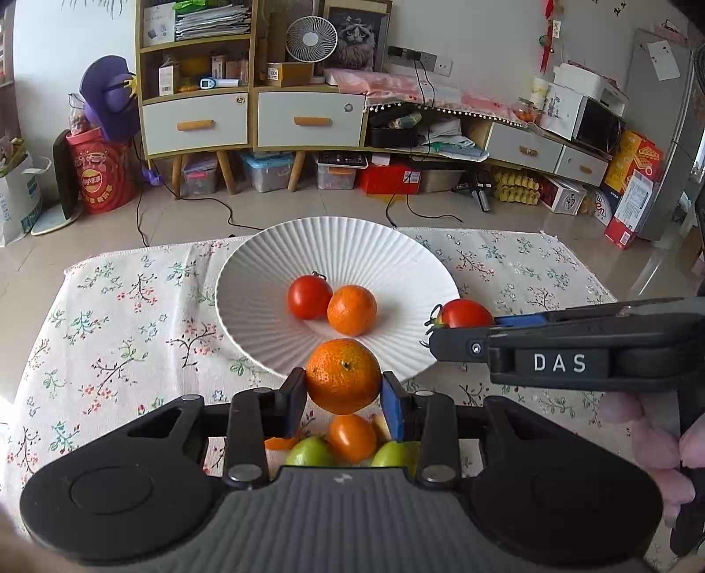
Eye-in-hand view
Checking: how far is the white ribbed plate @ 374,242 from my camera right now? The white ribbed plate @ 374,242 appears at a camera distance of 33.9 cm.
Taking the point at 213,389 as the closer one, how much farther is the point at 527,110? Subtracting the depth of the point at 213,389 from that of the point at 527,110 gives 96.1 cm.
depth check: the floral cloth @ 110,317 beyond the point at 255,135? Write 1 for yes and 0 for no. 0
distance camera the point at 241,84 Measured from the camera, the point at 241,84 is 85.2 cm away.
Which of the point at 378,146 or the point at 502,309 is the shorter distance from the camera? From the camera's viewpoint, the closer of the point at 378,146 and the point at 502,309 is the point at 502,309.
